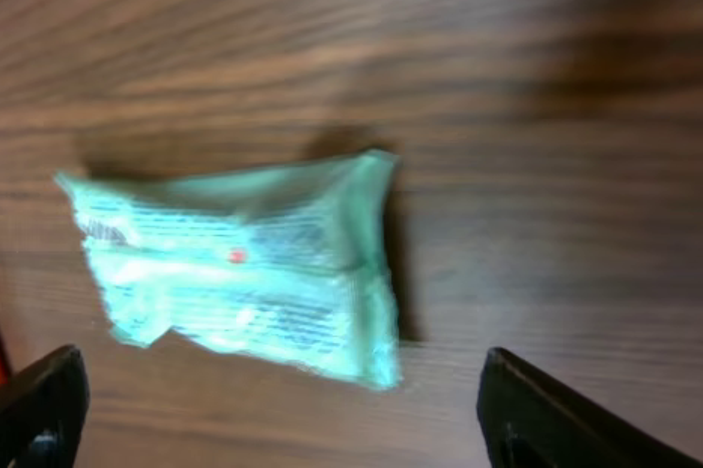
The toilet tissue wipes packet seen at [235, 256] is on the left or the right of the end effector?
left
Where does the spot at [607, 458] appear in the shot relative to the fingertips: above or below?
below
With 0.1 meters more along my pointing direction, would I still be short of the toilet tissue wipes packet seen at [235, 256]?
no
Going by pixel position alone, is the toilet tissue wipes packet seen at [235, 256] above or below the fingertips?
above
